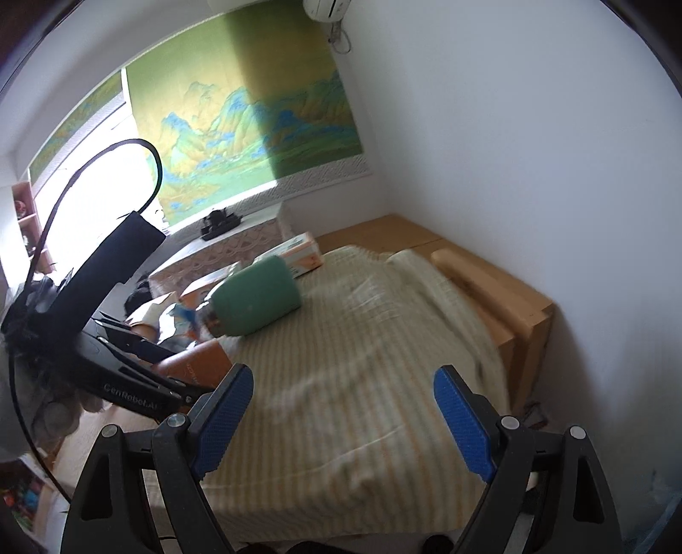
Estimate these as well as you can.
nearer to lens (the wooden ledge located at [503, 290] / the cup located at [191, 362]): the cup
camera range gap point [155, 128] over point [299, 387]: 97.7 centimeters
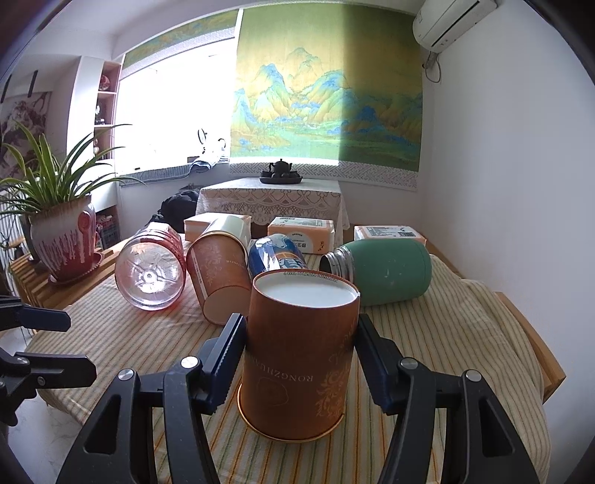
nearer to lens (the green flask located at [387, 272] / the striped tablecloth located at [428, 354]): the striped tablecloth
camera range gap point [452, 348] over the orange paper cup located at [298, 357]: 9.2 centimeters
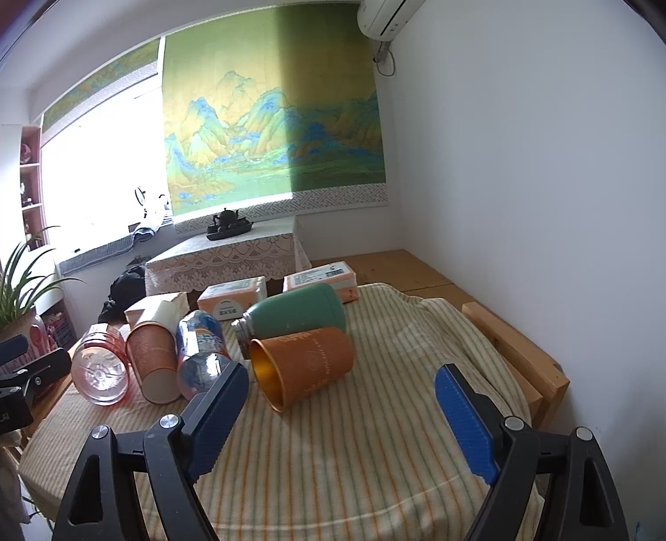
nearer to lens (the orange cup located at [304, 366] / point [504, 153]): the orange cup located at [304, 366]
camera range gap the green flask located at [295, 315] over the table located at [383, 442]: 10.9 centimeters
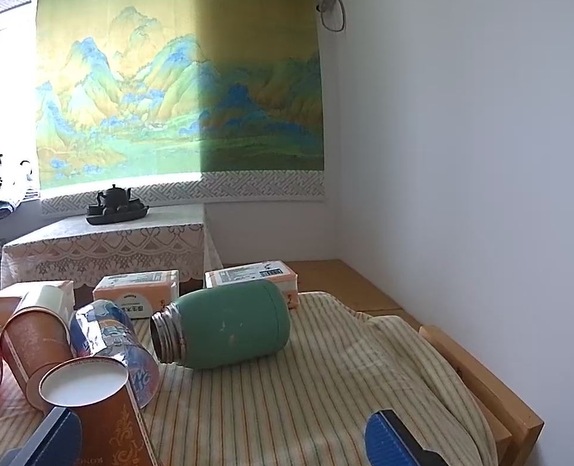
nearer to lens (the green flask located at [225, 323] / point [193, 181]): the green flask located at [225, 323]
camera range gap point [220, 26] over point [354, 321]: 118.1 centimeters
